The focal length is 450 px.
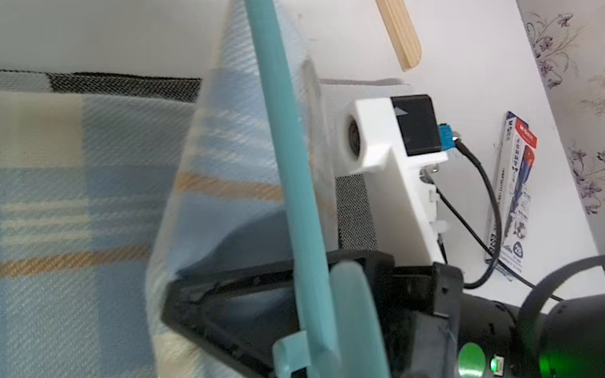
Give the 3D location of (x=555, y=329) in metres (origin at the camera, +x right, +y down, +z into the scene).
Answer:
(0.115, 0.060, 0.191)

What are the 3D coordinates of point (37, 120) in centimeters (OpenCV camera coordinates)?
(-12.8, -3.4, 25.6)

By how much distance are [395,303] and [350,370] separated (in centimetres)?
11.3

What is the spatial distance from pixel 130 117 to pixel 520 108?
47.9 cm

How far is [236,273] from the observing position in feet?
0.625

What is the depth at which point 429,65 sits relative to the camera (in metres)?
0.472

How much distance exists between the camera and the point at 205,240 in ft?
0.671

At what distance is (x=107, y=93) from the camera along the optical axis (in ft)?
0.977

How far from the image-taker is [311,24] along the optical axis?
1.303ft

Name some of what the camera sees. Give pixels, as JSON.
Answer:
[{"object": "teal hanger", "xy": [274, 105]}]

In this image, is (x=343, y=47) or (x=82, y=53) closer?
(x=82, y=53)

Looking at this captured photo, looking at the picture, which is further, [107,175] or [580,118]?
[580,118]

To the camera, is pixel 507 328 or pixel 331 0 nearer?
pixel 507 328

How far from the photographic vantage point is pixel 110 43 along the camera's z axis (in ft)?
1.026

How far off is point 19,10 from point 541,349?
1.091 ft

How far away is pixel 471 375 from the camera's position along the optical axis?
0.630ft

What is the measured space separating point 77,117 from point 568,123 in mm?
689

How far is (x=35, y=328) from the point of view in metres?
0.247
